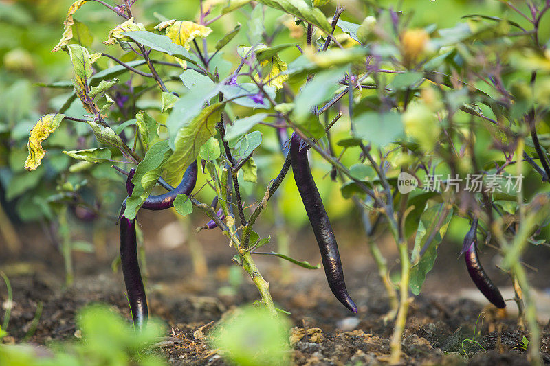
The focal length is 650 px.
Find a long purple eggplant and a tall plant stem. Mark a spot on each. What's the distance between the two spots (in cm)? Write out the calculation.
Long purple eggplant: pixel (319, 222), depth ≈ 85.2 cm
Tall plant stem: pixel (402, 304), depth ≈ 71.2 cm
Difference across the image ≈ 11.7 cm
Depth difference = 85.2 - 71.2 = 14.0 cm
Distance = √(difference across the image² + depth difference²) = √(11.7² + 14.0²) = 18.2 cm
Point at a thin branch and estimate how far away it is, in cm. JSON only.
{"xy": [128, 66], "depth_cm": 86.1}
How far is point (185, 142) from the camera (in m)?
0.770
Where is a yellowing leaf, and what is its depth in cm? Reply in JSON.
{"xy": [192, 141], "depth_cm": 77.5}
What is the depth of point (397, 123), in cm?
67.5
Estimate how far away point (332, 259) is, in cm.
85.2
